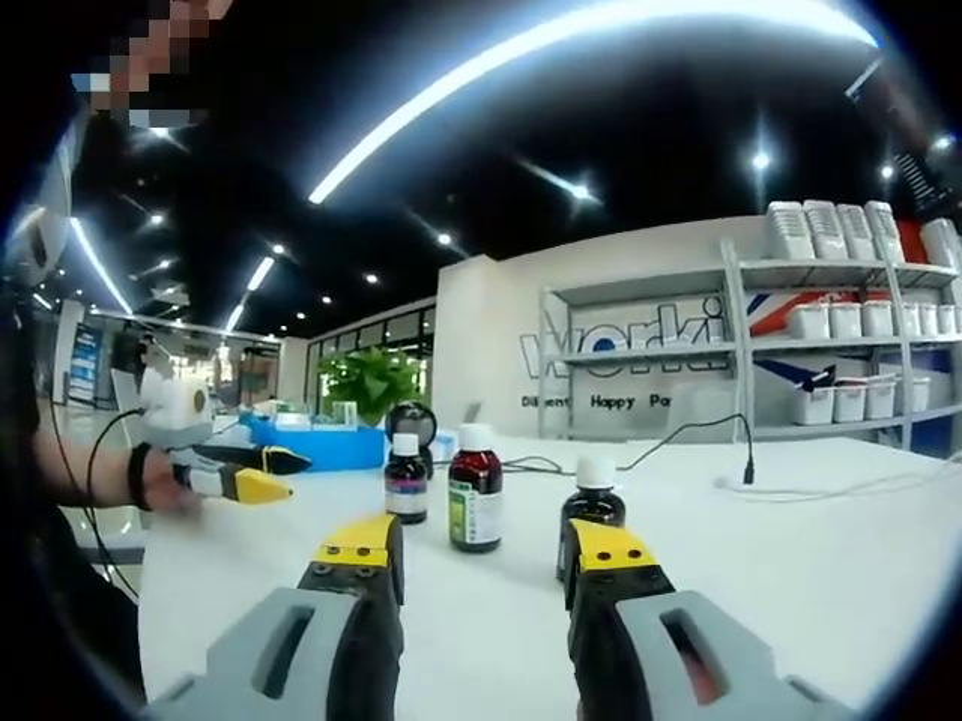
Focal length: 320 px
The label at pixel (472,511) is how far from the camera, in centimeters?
25cm
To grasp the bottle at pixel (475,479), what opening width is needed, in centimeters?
4cm
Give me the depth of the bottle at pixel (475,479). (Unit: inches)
10in
